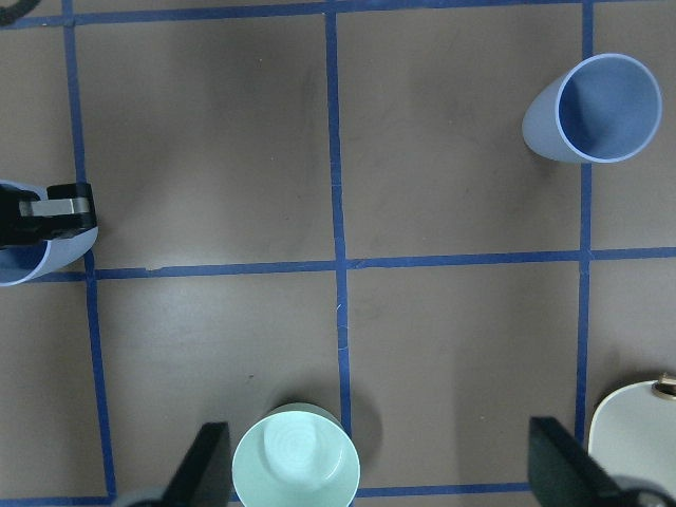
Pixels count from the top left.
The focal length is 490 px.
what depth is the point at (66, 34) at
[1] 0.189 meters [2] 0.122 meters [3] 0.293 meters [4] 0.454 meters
4
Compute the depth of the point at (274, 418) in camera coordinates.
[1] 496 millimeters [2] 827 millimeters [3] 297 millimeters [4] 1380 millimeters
1
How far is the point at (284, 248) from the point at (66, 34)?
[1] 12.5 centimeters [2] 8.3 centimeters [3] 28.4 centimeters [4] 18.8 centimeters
3
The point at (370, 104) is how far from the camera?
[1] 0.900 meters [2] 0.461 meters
2
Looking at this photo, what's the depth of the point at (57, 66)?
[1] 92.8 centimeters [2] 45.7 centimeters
2
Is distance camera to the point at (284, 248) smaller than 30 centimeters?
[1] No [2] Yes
1
